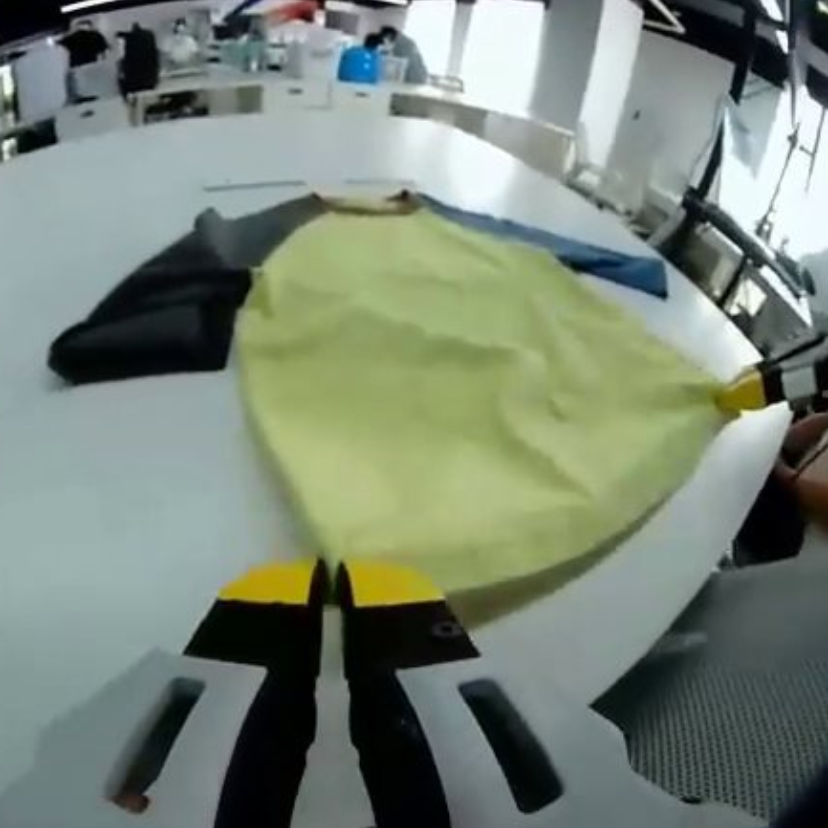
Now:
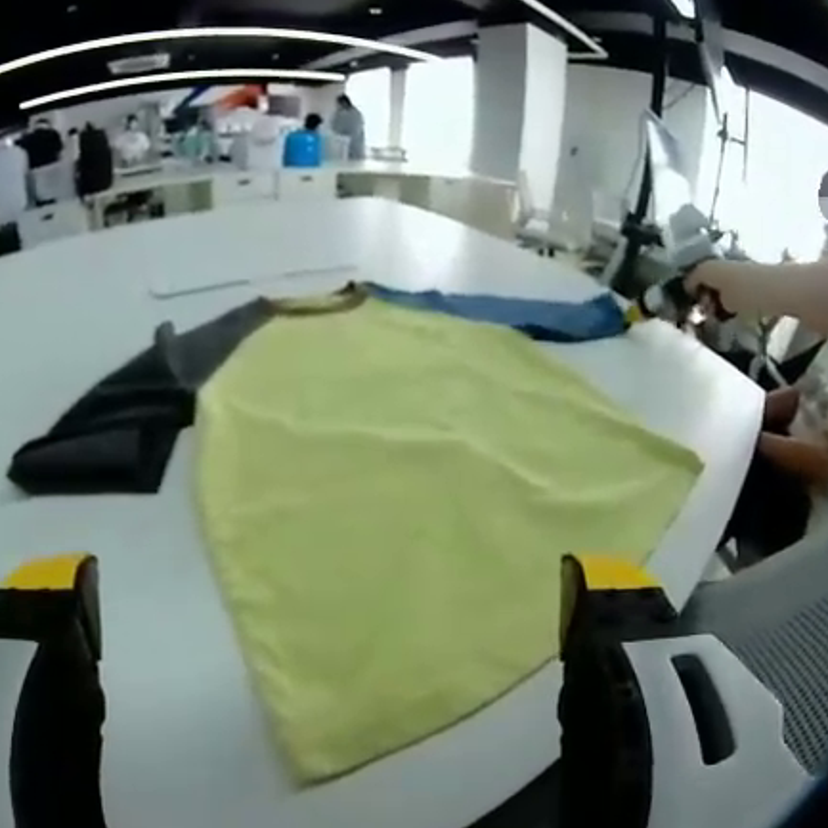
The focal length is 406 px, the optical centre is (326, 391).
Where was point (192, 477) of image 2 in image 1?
[241, 352]
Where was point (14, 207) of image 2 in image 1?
[52, 104]
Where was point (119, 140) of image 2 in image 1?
[166, 42]
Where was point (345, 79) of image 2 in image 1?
[407, 4]
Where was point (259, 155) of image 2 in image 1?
[313, 67]
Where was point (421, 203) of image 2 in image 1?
[476, 133]
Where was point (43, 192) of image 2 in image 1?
[83, 89]
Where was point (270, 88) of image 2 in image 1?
[328, 4]
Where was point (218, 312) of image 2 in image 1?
[269, 204]
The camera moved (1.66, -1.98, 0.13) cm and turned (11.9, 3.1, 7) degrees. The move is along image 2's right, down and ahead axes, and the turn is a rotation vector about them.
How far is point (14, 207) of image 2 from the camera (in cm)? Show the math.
Match in image 1: (52, 104)
Lens distortion: too large to triangulate
Depth by eye ≈ 157.8 cm
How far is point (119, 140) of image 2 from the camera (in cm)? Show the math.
Match in image 1: (166, 42)
Lens distortion: too large to triangulate
Depth by eye ≈ 436.2 cm
